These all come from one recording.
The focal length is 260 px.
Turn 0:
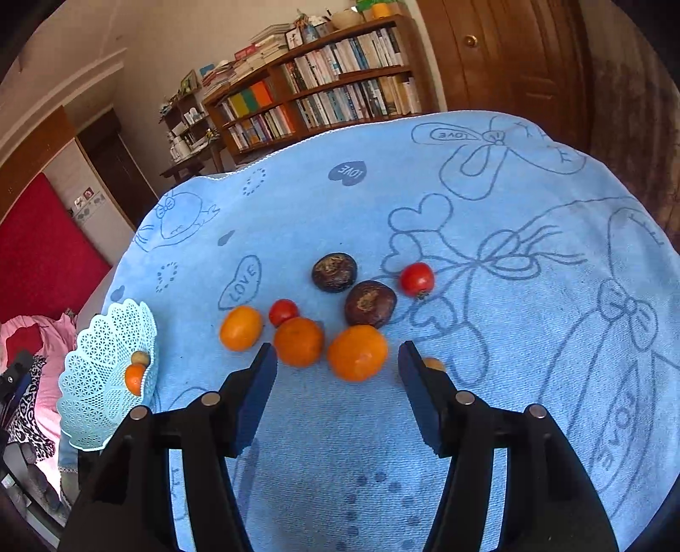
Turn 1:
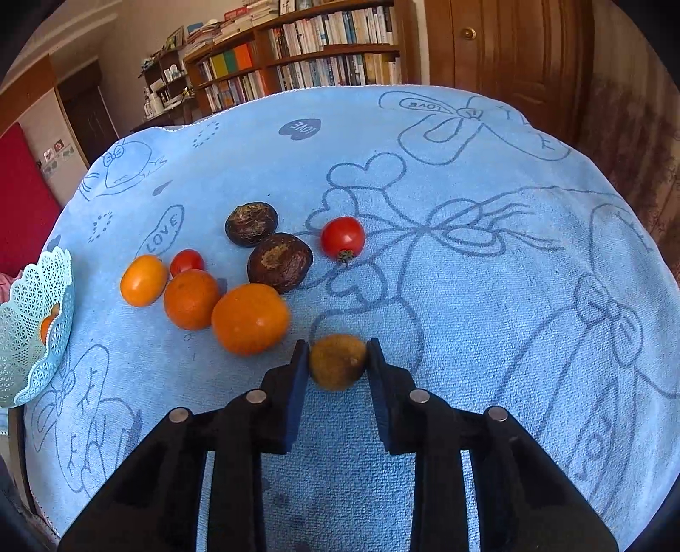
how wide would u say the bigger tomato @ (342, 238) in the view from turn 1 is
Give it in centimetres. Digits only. 2.9
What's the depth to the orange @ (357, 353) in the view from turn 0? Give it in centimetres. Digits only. 16.2
